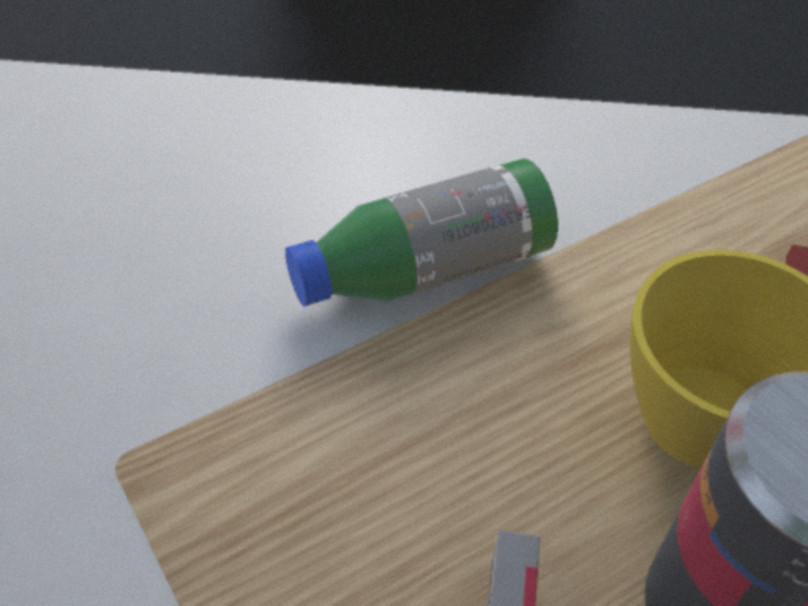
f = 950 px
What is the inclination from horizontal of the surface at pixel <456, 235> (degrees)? About 49°.
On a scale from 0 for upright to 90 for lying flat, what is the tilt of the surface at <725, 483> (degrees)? About 0°.
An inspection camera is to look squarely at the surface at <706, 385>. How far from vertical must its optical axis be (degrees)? About 0°.
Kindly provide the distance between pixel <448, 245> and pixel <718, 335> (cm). About 13.3 cm.
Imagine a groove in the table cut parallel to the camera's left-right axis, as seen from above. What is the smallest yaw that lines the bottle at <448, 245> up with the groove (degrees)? About 24°.
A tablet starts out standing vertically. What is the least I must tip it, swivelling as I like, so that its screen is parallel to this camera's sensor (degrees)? About 50°.
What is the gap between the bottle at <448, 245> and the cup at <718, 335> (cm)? About 6.8 cm.
